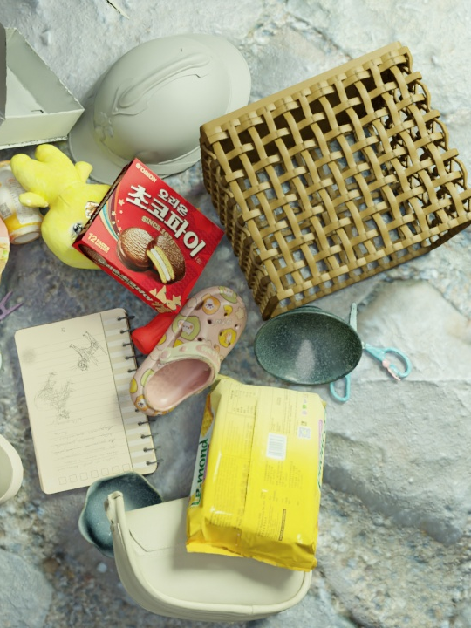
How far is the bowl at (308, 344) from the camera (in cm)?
103.1
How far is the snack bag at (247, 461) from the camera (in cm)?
97.4
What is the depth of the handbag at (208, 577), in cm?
100.1
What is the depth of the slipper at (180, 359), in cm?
102.1
